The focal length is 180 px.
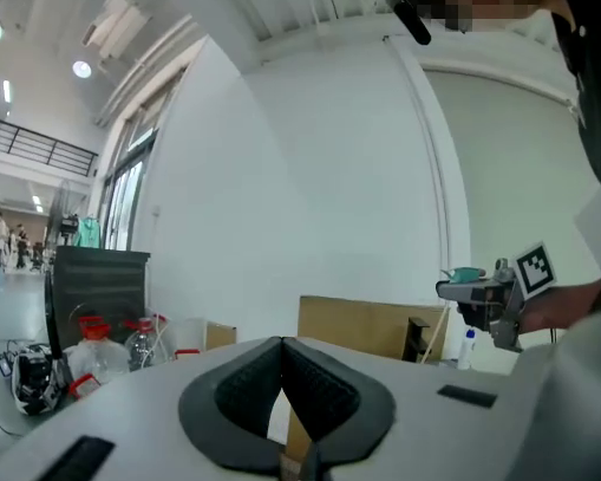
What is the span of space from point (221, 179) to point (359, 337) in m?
1.156

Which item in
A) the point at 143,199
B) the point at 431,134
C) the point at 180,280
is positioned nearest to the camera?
the point at 431,134

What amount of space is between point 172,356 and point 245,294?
1.643 ft

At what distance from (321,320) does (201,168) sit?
1255 millimetres

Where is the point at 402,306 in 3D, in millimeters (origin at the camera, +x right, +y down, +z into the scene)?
(408, 258, 644)

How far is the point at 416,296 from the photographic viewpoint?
2.150 ft

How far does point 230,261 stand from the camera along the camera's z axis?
93.9cm

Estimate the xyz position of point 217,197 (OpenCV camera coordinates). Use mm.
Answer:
(-514, -273, 1033)

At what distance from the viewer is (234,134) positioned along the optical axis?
1.071m

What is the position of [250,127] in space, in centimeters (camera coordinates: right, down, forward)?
(-30.9, -74.9, 103.4)

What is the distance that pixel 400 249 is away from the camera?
702 mm

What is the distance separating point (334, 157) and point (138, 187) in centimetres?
284.2

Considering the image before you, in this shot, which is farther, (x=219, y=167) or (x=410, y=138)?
(x=219, y=167)

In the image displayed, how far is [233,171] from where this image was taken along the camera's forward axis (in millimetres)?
1021

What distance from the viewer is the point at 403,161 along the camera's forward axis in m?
0.740

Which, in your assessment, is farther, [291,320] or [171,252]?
[171,252]

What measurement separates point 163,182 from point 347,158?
151.1 centimetres

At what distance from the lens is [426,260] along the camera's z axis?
66.3 centimetres

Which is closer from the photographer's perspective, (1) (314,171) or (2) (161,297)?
(1) (314,171)

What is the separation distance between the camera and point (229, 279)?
92.7 centimetres

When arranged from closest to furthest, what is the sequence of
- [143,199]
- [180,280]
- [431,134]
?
1. [431,134]
2. [180,280]
3. [143,199]

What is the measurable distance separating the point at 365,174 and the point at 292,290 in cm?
63.3

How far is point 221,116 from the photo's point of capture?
3.779 feet
